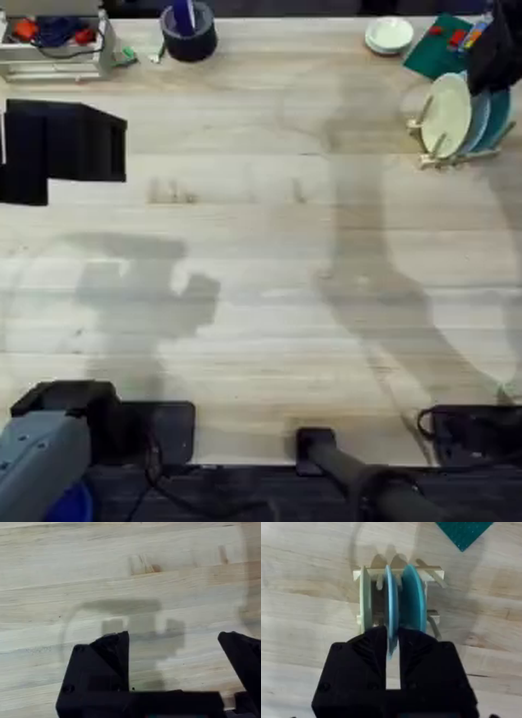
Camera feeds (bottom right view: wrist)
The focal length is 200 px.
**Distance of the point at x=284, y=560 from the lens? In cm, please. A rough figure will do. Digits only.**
28

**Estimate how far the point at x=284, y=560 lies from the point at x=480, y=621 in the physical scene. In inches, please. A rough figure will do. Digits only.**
12

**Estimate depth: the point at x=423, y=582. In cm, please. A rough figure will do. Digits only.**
28

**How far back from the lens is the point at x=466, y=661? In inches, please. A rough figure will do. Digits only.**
14

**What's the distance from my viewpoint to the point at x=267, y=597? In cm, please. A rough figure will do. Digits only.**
31

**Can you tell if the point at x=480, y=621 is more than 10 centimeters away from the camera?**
yep

